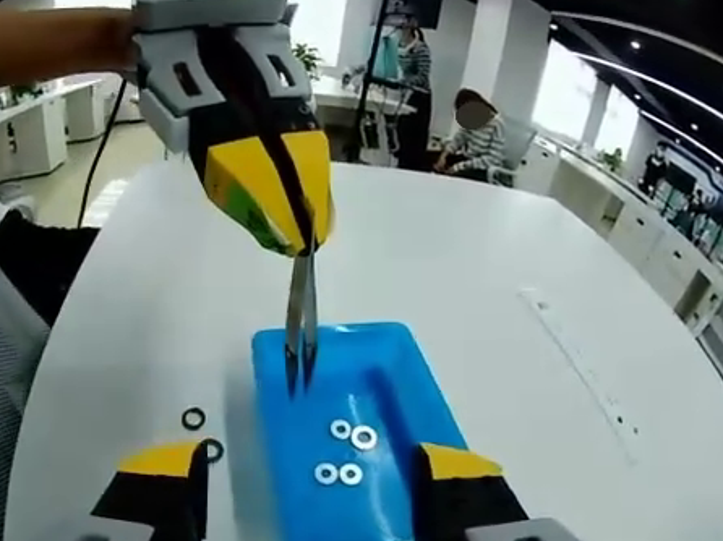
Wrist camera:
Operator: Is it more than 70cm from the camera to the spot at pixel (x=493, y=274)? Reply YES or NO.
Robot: NO.
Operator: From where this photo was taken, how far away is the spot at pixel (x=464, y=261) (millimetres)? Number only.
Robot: 492
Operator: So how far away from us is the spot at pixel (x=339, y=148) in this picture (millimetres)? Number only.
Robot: 2713
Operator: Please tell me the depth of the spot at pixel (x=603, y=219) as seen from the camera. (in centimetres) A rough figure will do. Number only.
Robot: 278
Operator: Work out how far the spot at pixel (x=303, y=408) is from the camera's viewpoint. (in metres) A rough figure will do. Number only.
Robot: 0.24
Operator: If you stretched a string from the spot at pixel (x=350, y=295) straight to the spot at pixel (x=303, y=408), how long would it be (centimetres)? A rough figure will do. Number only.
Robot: 15
